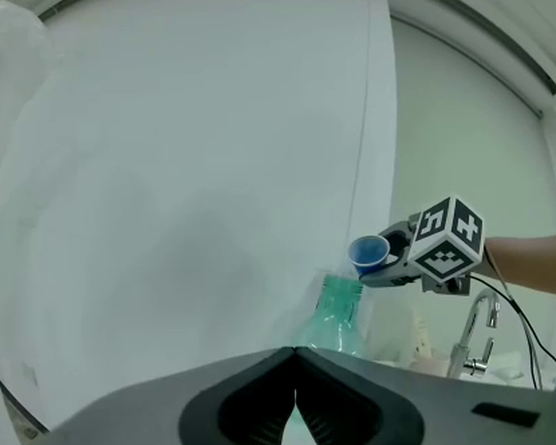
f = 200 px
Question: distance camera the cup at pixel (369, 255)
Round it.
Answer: 13 inches

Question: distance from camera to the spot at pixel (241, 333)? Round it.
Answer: 15 inches

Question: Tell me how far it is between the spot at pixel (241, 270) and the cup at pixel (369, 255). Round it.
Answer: 10 inches

